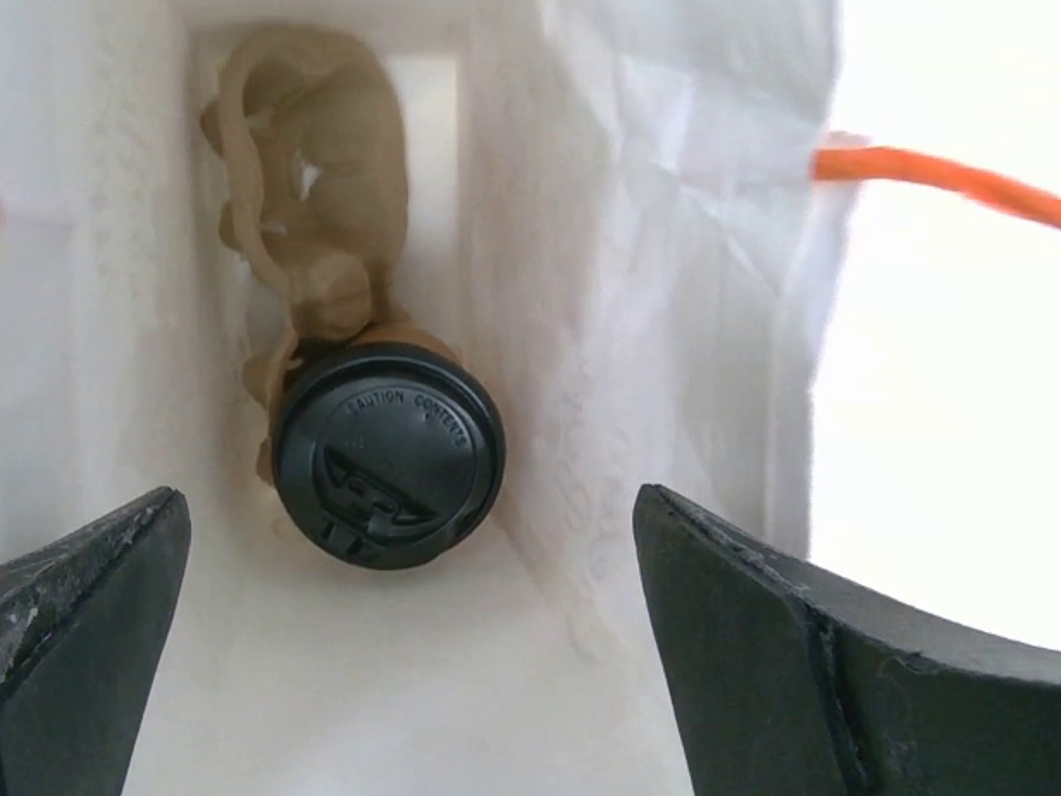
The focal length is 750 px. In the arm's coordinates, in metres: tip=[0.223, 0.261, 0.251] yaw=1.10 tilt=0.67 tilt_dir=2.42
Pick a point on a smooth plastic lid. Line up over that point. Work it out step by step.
Smooth plastic lid: pixel (386, 431)
Spot straight below the gripper: (349, 381)
Error right in the picture ≈ 0.012 m
Error up in the picture ≈ -0.017 m
Picture right, in the arm's axes = (cos(yaw), sin(yaw)) = (cos(1.10), sin(1.10)) = (0.454, 0.891)
Picture up, in the arm's axes = (-sin(yaw), cos(yaw)) = (-0.891, 0.454)
Move = error right × picture right + error up × picture up = 0.012 × (0.454, 0.891) + (-0.017) × (-0.891, 0.454) = (0.021, 0.003) m
Goal = tip + move = (0.223, 0.261) + (0.021, 0.003) = (0.244, 0.264) m
Distance to move = √(0.021² + 0.003²) = 0.021 m
Already lined up (within 0.02 m)? 0.021 ≥ 0.02, so no
